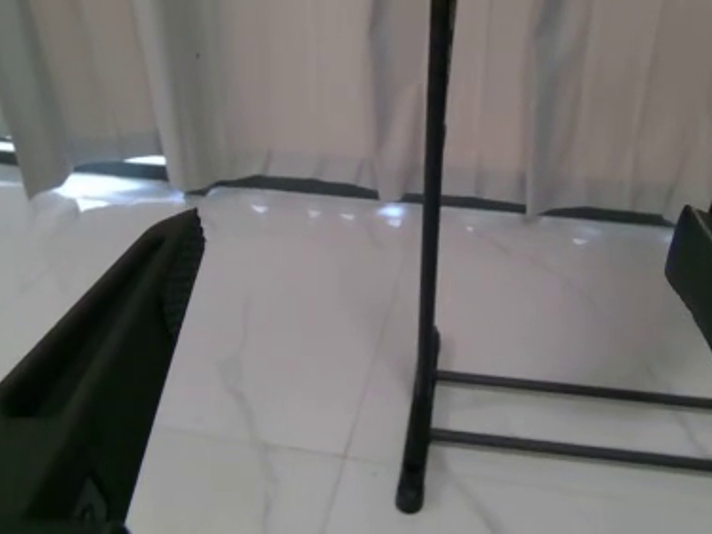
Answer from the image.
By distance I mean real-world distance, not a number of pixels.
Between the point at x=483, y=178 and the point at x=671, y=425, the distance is 0.85 m.
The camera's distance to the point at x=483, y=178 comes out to 1.68 m.
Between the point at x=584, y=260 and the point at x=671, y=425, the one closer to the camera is the point at x=671, y=425.
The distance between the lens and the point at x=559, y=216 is 1.65 m.
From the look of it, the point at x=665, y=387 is 1.10 m from the camera.
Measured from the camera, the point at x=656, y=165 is 1.58 m away.
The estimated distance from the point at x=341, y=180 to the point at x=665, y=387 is 1.00 m.
